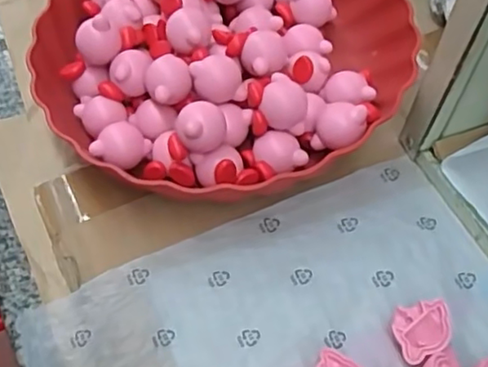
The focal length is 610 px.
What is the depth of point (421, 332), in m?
0.311
